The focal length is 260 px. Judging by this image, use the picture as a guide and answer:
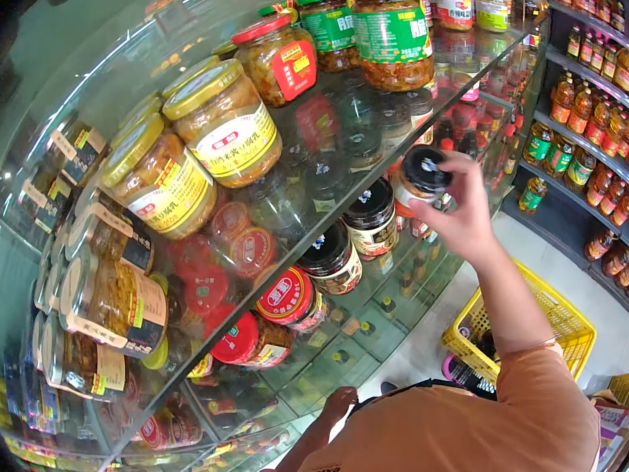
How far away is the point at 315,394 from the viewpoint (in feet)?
2.84

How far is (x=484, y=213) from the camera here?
0.25 metres

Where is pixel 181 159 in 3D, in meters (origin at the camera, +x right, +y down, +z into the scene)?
(-0.097, -0.055, 0.161)

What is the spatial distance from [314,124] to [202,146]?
16.1cm

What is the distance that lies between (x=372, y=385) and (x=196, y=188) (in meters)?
1.62

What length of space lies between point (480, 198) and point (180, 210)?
298 mm

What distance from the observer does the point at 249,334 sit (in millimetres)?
245

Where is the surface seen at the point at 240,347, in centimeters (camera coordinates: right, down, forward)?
(-7.9, 11.5, 24.1)

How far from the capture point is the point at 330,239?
26.5cm

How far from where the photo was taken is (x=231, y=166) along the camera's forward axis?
0.18 meters

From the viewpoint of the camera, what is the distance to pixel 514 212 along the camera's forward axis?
1.49m

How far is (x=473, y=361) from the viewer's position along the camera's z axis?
744mm

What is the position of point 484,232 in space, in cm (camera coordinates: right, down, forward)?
(20.1, -0.5, 25.5)

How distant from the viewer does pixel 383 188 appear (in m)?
0.28

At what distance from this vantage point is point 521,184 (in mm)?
1315
